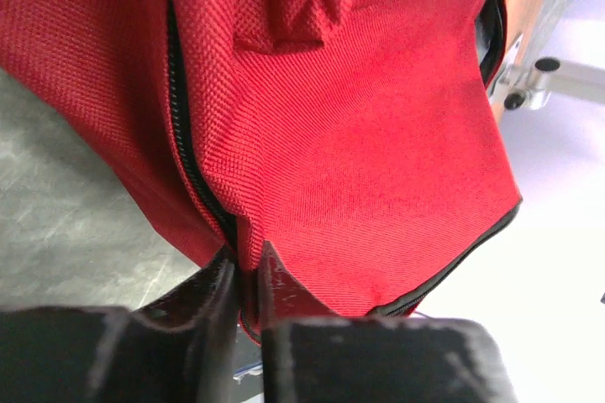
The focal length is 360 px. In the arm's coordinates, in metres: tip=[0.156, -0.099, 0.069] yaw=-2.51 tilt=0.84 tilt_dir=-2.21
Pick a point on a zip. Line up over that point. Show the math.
Zip: pixel (179, 134)
Going straight down, the gripper lands at: (163, 185)
Offset right in the picture ≈ -0.023 m, after correcting for the viewing angle (in raw pixels, the point is right of the landing spot)
Offset up in the picture ≈ 0.058 m
Picture right, in the arm's axes = (cos(yaw), sin(yaw)) = (cos(-2.51), sin(-2.51)) = (-0.807, -0.590)
Picture up, in the arm's axes = (-sin(yaw), cos(yaw)) = (0.590, -0.807)
Move = offset right * picture right + offset up * picture up = -0.023 * (-0.807, -0.590) + 0.058 * (0.590, -0.807) = (0.053, -0.033) m
New position = tip + move = (0.156, -0.099) + (0.053, -0.033) = (0.209, -0.132) m
Distance to move = sqrt(0.053^2 + (-0.033)^2) = 0.062 m
Lined up to begin with (within 0.02 m)? 0.062 >= 0.02, so no
